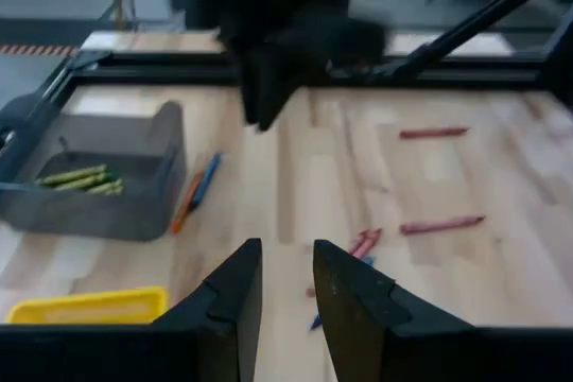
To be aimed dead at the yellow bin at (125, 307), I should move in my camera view down.
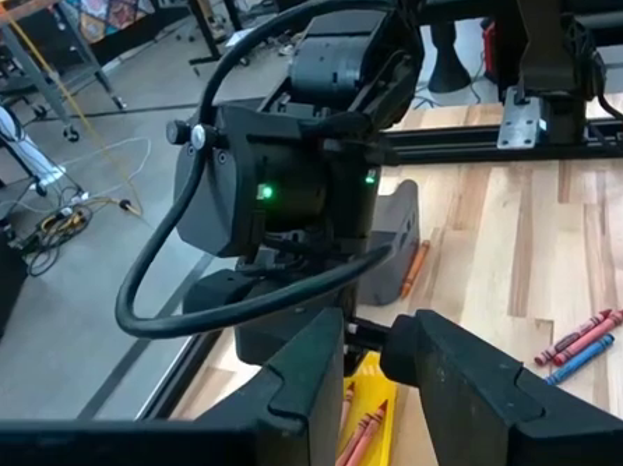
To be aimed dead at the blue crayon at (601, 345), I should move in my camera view down.
